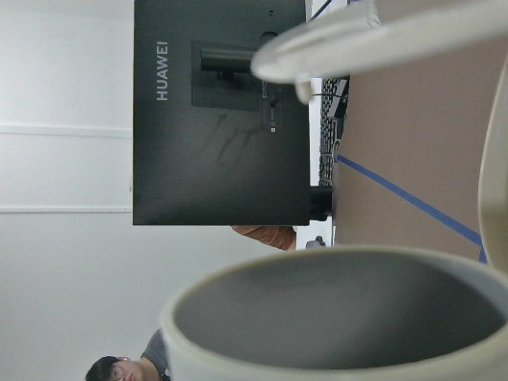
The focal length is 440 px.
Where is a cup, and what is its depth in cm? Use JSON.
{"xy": [339, 353], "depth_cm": 14.2}
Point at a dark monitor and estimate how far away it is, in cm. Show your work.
Pixel: (221, 148)
Endpoints: (134, 112), (307, 112)
Apparent size = 307 − 134 = 173 px
True size ≈ 31.1 cm
Distance = focal length × true size / apparent size = 440 × 31.1 / 173 = 79.1 cm
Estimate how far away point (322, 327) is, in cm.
14.2
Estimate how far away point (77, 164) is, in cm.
242.8
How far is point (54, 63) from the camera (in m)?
2.263
